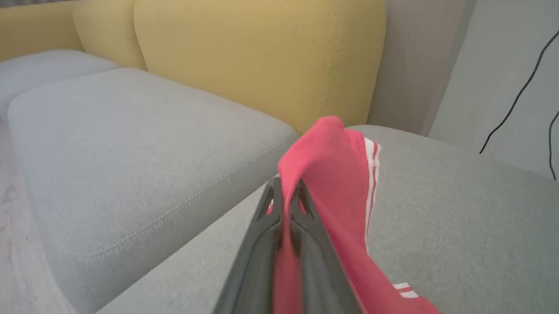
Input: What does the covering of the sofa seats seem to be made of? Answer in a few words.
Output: woven fabric
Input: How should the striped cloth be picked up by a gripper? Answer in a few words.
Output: pinch a raised fold gently
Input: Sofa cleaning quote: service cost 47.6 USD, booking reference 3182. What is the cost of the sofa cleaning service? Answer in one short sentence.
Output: The service costs 47.6 USD.
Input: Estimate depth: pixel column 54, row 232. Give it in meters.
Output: 0.356m
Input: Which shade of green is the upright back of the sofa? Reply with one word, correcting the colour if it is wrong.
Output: Yellow
